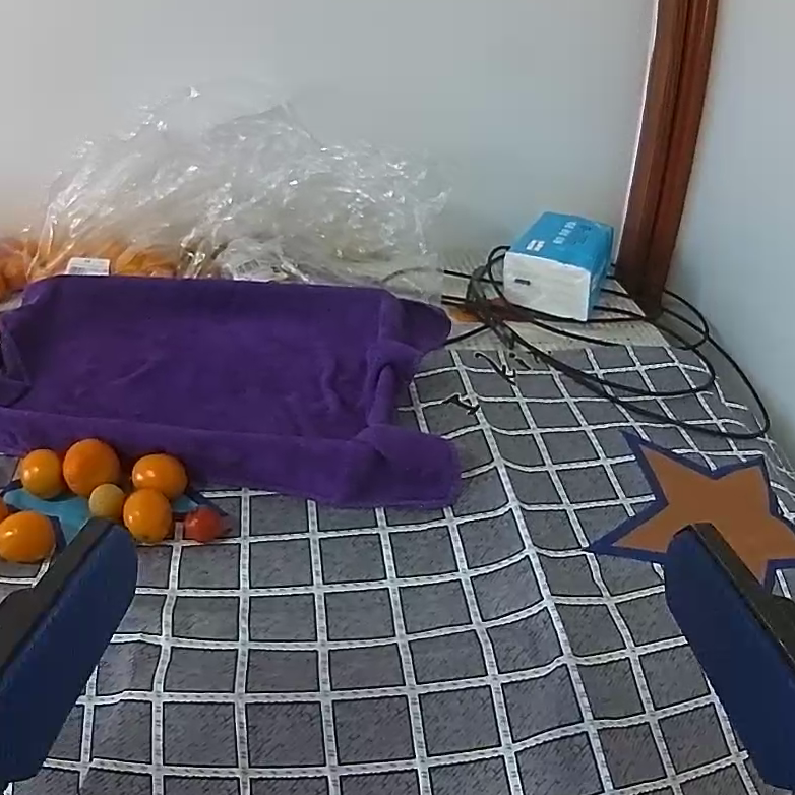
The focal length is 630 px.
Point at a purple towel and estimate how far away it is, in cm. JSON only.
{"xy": [272, 384], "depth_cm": 48.2}
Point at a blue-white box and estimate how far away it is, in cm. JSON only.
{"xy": [554, 270], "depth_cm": 58.6}
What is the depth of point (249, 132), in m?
0.61
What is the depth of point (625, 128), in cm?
69.0
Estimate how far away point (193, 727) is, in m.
0.25
